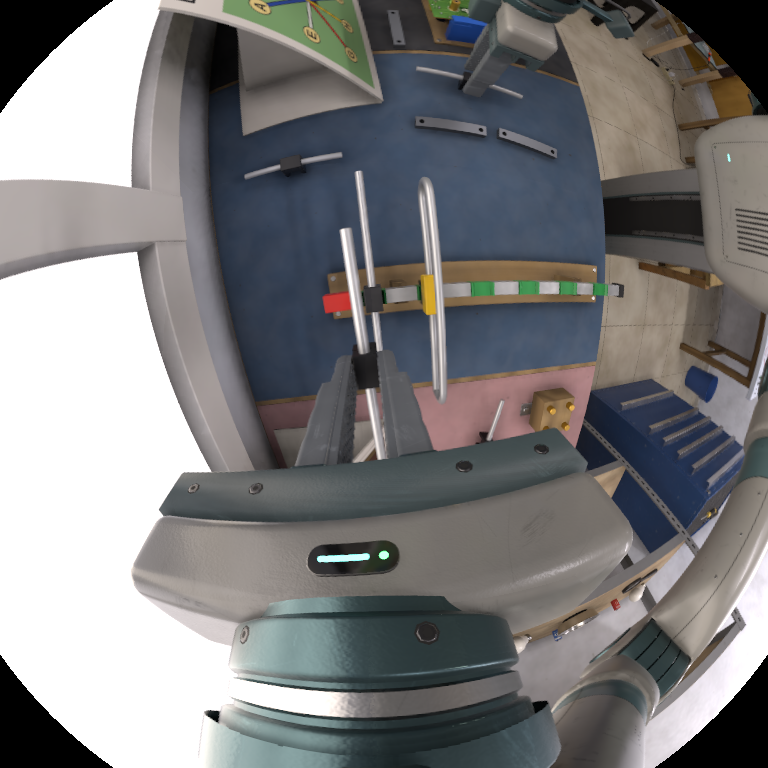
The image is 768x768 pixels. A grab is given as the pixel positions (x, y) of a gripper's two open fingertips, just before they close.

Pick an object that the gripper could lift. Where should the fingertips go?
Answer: [[295, 146], [301, 189]]

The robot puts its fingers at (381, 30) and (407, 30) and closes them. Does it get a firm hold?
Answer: Yes

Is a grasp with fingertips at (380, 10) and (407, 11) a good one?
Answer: No

